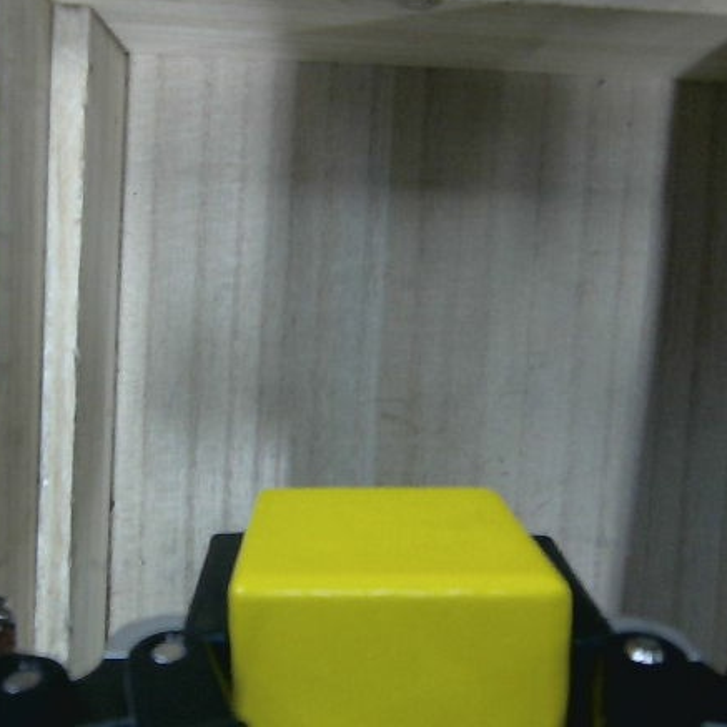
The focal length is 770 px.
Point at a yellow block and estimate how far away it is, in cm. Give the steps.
Location: (388, 606)
Edge pixels: (230, 608), (569, 608)
Size in pixels = 569 - 230 = 339 px
Physical size ≈ 5.3 cm
Distance from the camera = focal length * physical size / size in pixels = 770 * 5.3 / 339 = 12.0 cm
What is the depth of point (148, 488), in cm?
22.0
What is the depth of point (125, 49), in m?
0.208
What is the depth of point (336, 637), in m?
0.121
